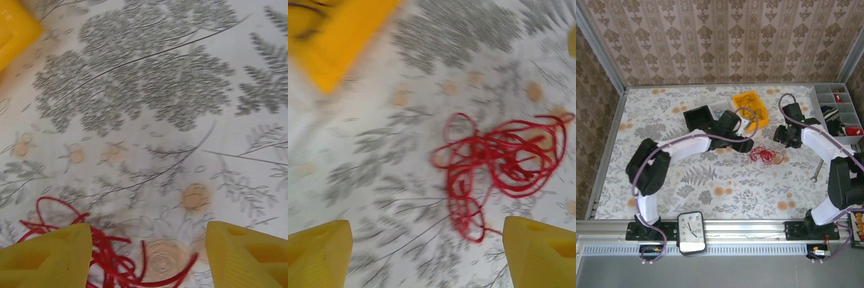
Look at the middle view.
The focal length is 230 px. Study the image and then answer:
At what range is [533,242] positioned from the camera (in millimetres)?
71

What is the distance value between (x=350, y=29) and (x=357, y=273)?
0.541 ft

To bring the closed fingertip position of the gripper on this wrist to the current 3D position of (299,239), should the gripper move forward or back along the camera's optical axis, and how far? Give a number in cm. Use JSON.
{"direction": "back", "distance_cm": 2.1}

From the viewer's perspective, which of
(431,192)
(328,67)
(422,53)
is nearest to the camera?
(328,67)

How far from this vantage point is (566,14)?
11.07 inches

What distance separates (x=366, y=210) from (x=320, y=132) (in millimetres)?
67

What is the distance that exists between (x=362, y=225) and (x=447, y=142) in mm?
93

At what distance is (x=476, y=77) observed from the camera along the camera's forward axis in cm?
22.3

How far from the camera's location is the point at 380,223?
0.169m

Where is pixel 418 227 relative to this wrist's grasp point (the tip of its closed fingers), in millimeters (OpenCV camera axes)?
(-8, 29, 84)

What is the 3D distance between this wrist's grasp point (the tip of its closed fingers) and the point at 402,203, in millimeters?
87

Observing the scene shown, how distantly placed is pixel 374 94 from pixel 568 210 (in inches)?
8.12

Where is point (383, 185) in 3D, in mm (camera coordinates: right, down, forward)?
(-37, 31, 176)

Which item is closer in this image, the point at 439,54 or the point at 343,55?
the point at 343,55

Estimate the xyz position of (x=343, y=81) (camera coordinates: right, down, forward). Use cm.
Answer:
(-7.1, -5.0, 18.3)

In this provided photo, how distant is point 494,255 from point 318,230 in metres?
0.155

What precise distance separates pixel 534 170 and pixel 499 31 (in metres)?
0.145

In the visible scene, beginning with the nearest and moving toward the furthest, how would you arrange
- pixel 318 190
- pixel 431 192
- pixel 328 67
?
pixel 328 67 < pixel 318 190 < pixel 431 192

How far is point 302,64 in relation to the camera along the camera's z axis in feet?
0.415

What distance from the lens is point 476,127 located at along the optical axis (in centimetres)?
21.1

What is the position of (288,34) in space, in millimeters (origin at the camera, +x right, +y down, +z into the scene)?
(-108, -83, 170)

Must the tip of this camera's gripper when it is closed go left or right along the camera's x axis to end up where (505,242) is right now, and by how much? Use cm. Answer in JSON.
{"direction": "right", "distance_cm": 3.1}

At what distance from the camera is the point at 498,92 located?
22.7 centimetres

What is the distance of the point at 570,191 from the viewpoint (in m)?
0.228

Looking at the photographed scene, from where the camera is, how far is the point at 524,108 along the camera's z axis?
0.233m

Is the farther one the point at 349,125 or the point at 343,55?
the point at 349,125

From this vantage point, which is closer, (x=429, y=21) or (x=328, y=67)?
(x=328, y=67)
